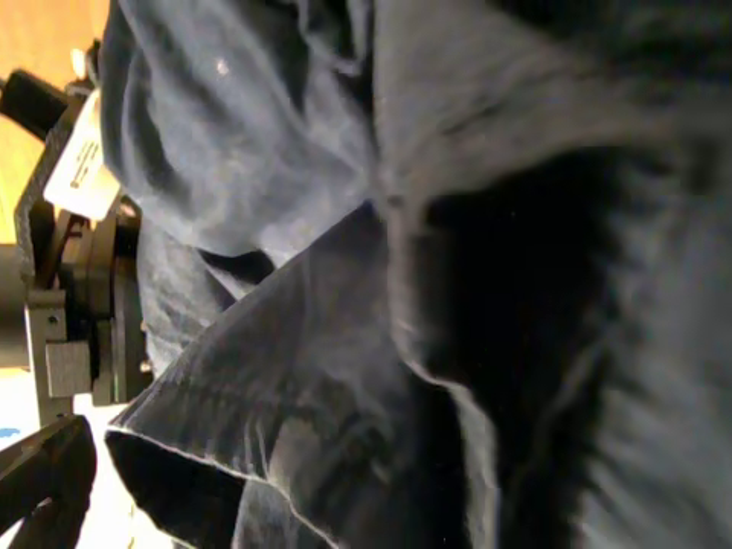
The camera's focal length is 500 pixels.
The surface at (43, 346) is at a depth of 17.5 cm.
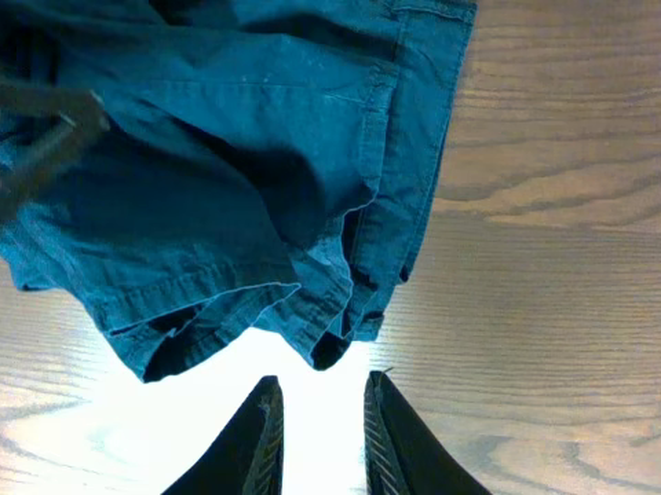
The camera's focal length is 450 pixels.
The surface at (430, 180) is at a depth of 30.1 cm.
